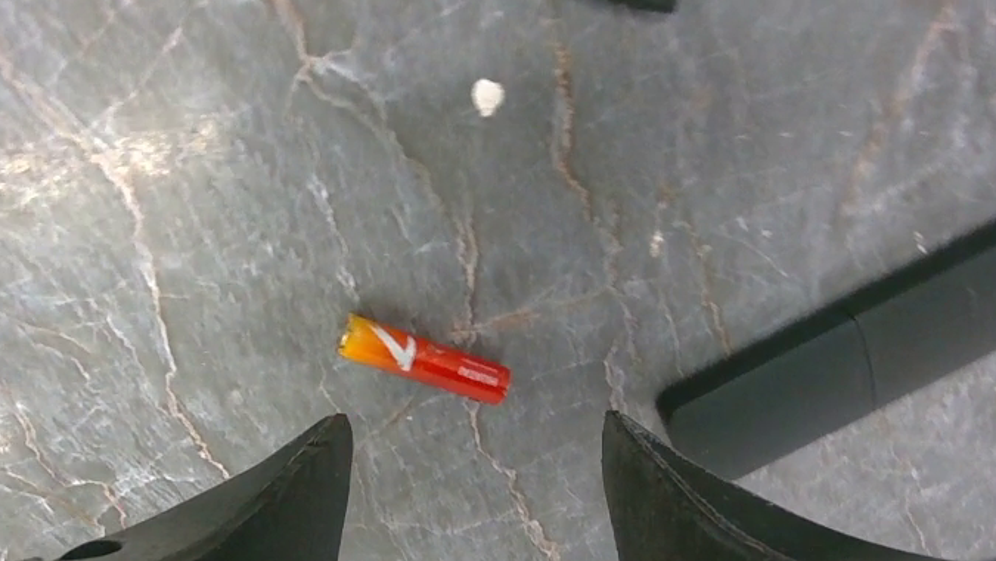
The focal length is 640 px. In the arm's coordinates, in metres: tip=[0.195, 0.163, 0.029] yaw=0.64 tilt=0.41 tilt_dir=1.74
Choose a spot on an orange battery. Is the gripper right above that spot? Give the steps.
Orange battery: pixel (377, 346)
Where the gripper would land: (465, 396)
Error right in the image ~ -0.021 m
Error up in the image ~ 0.017 m
Image right, in the arm's axes = (cos(yaw), sin(yaw)) = (cos(0.64), sin(0.64)) = (0.802, 0.597)
Image up, in the arm's axes = (-sin(yaw), cos(yaw)) = (-0.597, 0.802)
Move = error right * image right + error up * image up = -0.021 * (0.802, 0.597) + 0.017 * (-0.597, 0.802) = (-0.027, 0.001) m
Goal = tip + move = (0.195, 0.163) + (-0.027, 0.001) = (0.168, 0.164) m
Distance to move = sqrt((-0.027)**2 + 0.001**2) = 0.027 m
Lined up (within 0.02 m)? 0.027 >= 0.02, so no
